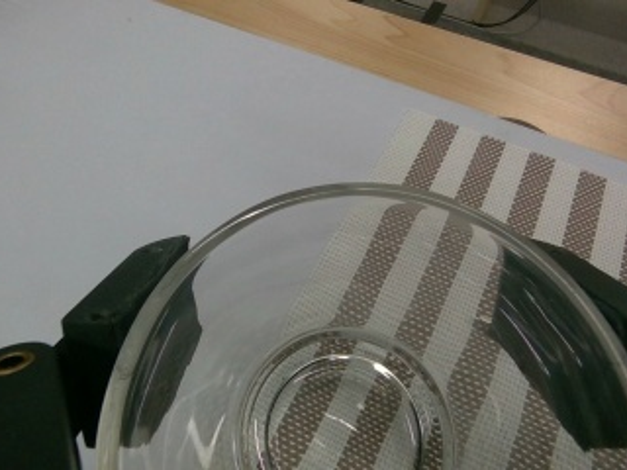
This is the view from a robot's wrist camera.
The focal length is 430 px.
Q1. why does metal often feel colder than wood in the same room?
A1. metal conducts heat away from your skin faster than wood does.

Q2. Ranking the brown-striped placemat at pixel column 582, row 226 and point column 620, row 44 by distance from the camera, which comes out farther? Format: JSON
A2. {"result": "point column 620, row 44"}

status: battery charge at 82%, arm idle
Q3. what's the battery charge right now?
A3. it's at 82%

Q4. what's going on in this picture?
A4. a clear round bowl is between two dark gripper fingers, above a pale surface with a striped mat on it.

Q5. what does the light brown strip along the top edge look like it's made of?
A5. it looks like wood

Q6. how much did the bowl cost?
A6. i can't tell the bowl's price from a photo.

